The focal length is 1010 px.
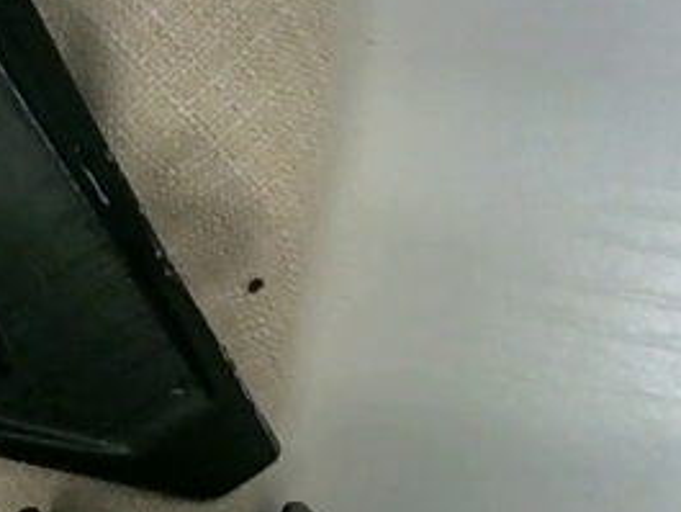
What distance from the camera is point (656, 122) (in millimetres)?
150

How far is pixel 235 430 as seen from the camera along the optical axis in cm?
12.5

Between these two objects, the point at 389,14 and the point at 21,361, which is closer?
the point at 21,361

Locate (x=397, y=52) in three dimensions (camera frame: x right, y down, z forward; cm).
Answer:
(0.8, -3.0, 16.0)

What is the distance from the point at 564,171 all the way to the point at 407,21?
33 mm

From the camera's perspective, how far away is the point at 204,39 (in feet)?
0.524

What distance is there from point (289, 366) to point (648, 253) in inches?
2.06

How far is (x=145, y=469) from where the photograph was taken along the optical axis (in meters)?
0.121

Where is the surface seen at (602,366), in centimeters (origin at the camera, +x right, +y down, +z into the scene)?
(3.5, 1.6, 14.5)

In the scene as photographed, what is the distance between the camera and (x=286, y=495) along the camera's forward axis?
151 millimetres

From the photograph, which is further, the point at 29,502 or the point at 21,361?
the point at 29,502

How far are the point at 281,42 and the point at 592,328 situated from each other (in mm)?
63

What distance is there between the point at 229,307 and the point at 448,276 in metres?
0.033

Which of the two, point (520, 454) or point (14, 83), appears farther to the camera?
point (520, 454)

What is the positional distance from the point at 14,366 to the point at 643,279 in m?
0.085

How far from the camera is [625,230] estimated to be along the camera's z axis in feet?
0.484

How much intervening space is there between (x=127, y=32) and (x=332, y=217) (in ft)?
0.141

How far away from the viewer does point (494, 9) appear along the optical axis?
0.158 m

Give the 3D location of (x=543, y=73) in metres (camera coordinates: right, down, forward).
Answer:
(0.028, -0.025, 0.155)

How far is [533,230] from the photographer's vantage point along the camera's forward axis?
0.150 metres

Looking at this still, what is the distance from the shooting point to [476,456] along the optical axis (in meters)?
0.146
